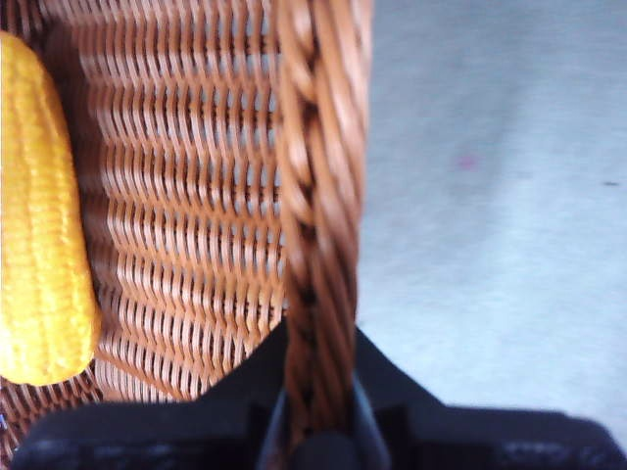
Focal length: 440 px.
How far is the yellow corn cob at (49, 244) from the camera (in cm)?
19.1
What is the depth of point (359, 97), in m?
0.077
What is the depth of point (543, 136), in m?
0.282
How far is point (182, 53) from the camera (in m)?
0.172
